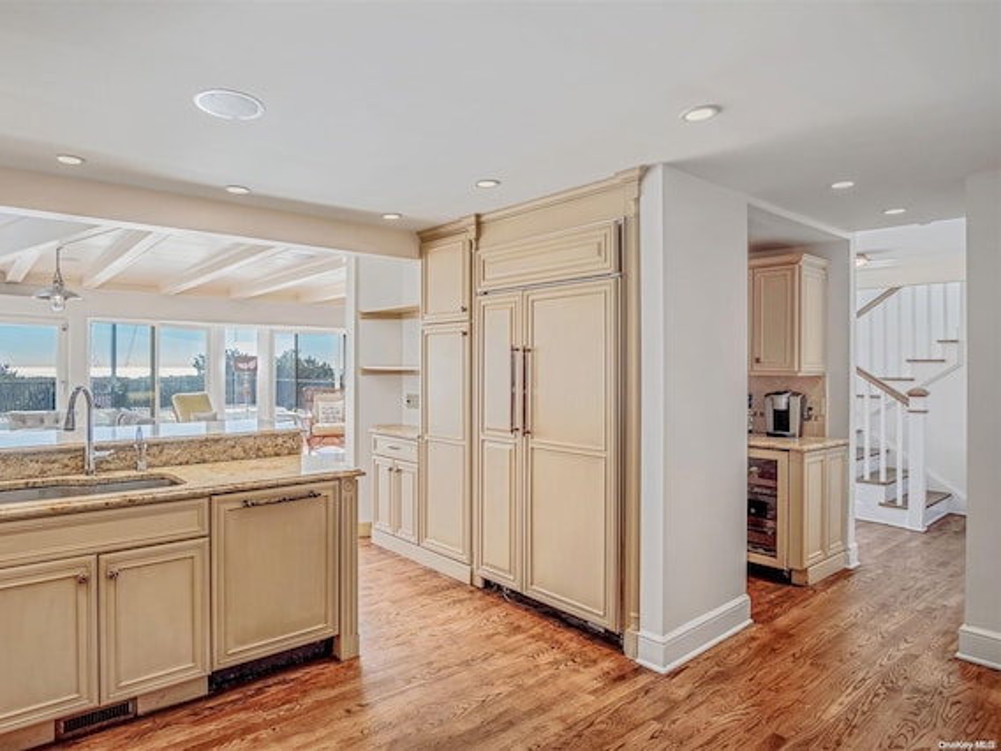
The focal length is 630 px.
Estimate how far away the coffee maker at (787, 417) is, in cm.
459.4
